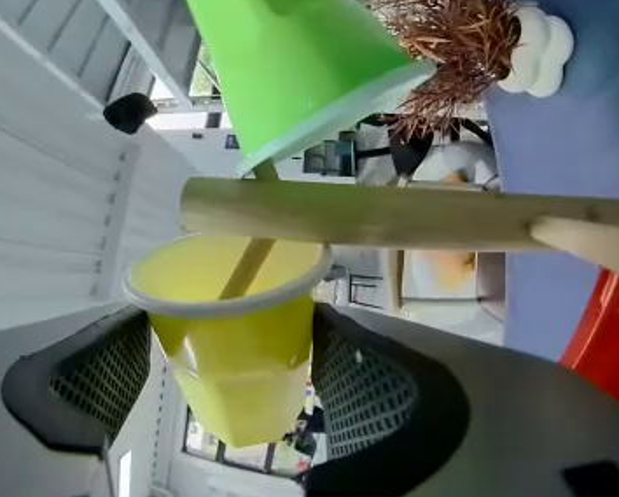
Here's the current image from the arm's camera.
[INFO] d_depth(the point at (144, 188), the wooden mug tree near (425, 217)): 2613 mm
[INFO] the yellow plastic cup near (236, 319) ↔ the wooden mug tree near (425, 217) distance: 62 mm
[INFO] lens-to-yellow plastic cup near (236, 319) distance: 70 mm
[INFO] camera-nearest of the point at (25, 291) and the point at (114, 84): The point at (114, 84)
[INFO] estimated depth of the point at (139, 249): 2806 mm
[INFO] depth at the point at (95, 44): 637 mm
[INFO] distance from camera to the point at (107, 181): 2031 mm
